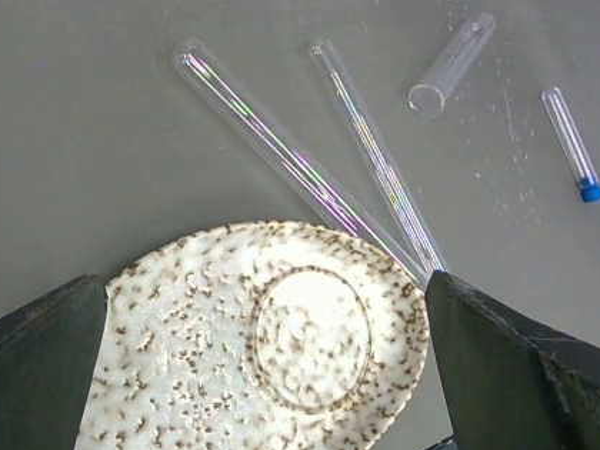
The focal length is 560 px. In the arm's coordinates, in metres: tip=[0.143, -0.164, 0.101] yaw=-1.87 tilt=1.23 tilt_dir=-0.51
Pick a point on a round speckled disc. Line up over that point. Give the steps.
Round speckled disc: at (263, 345)
Going straight down, the gripper lands at: (156, 321)
Offset right in the image ≈ 0.049 m
Offset up in the image ≈ -0.007 m
Image right, in the arm's axes = (cos(yaw), sin(yaw)) = (cos(-1.87), sin(-1.87)) = (-0.295, -0.956)
Image up, in the arm's axes = (-sin(yaw), cos(yaw)) = (0.956, -0.295)
Move = offset right × image right + offset up × image up = 0.049 × (-0.295, -0.956) + (-0.007) × (0.956, -0.295) = (-0.021, -0.045) m
Goal = tip + move = (0.143, -0.164) + (-0.021, -0.045) = (0.122, -0.209) m
Length of the move = √((-0.021)² + (-0.045)²) = 0.050 m
Lined up already (within 0.02 m)? 0.050 ≥ 0.02, so no
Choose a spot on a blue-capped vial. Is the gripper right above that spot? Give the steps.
Blue-capped vial: at (587, 180)
Going straight down, the gripper lands at: (156, 321)
Offset right in the image ≈ 0.314 m
Offset up in the image ≈ 0.117 m
Image right, in the arm's axes = (cos(yaw), sin(yaw)) = (cos(-1.87), sin(-1.87)) = (-0.295, -0.956)
Image up, in the arm's axes = (-sin(yaw), cos(yaw)) = (0.956, -0.295)
Move = offset right × image right + offset up × image up = 0.314 × (-0.295, -0.956) + 0.117 × (0.956, -0.295) = (0.019, -0.335) m
Goal = tip + move = (0.143, -0.164) + (0.019, -0.335) = (0.162, -0.499) m
Length of the move = √(0.019² + (-0.335)²) = 0.336 m
Lined up (within 0.02 m)? 0.336 ≥ 0.02, so no
